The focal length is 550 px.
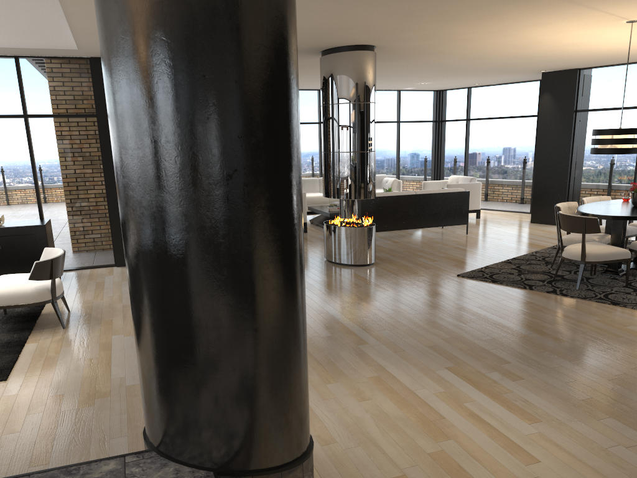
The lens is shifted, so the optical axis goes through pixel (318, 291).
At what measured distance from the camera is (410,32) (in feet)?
19.5

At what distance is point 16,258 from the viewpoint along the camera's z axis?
22.0 feet

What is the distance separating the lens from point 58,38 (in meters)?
6.35

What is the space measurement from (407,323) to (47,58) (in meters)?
5.61

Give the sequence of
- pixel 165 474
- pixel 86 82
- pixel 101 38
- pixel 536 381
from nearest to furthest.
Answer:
pixel 101 38, pixel 165 474, pixel 536 381, pixel 86 82

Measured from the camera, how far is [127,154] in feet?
7.31

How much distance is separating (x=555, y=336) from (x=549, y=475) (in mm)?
2128

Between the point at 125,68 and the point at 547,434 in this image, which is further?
the point at 547,434

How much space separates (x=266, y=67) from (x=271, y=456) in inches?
63.2

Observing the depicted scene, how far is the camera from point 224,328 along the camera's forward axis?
2252mm

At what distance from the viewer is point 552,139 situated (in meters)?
10.0

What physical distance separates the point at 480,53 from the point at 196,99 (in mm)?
6669

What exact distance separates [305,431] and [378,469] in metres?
0.53

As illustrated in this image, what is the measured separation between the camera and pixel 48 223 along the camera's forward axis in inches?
273

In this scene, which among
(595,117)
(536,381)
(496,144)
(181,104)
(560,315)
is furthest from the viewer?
(496,144)

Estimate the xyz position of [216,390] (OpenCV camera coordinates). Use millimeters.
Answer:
(-435, 420, 2335)

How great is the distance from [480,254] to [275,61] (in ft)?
20.8

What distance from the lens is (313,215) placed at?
12666 mm

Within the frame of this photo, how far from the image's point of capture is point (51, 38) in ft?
20.7

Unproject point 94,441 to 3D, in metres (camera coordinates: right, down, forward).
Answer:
(-1.28, 0.86, 3.14)

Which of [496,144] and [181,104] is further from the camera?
[496,144]

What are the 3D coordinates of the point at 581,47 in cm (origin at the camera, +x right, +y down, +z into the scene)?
(348, -322, 726)

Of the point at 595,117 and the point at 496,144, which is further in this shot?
the point at 496,144
